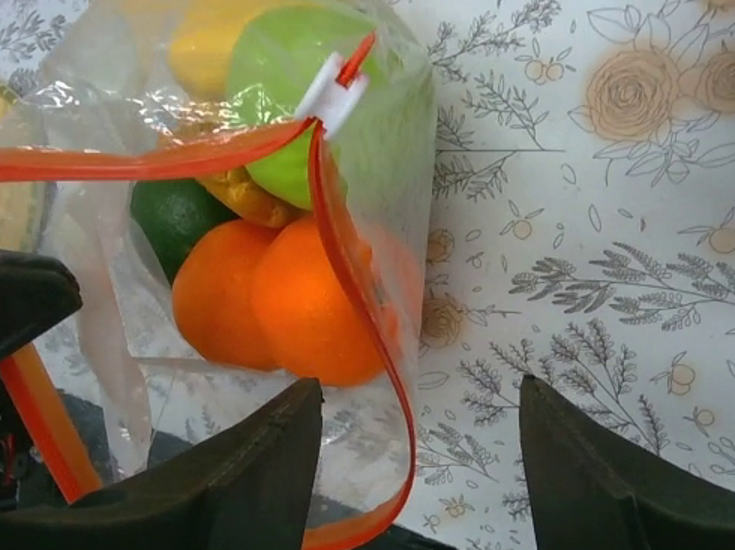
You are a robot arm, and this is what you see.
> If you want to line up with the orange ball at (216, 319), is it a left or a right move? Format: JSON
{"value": "left"}
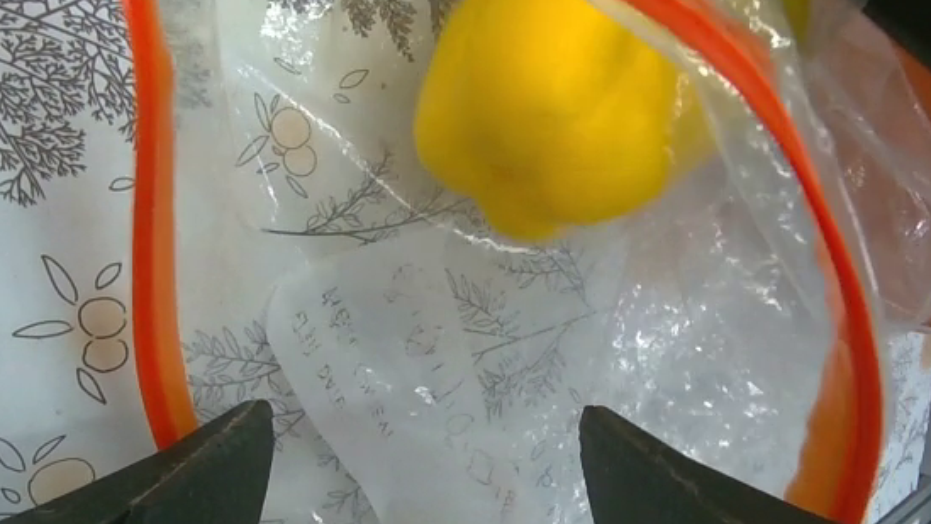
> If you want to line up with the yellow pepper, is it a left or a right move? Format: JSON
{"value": "right"}
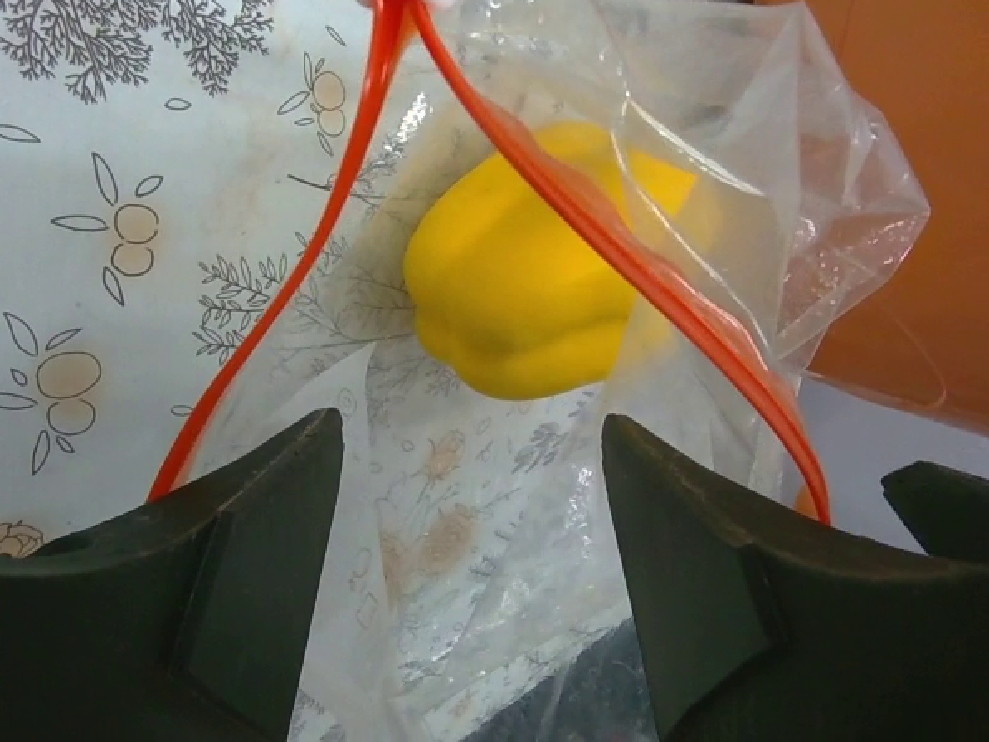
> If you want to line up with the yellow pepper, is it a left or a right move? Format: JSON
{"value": "right"}
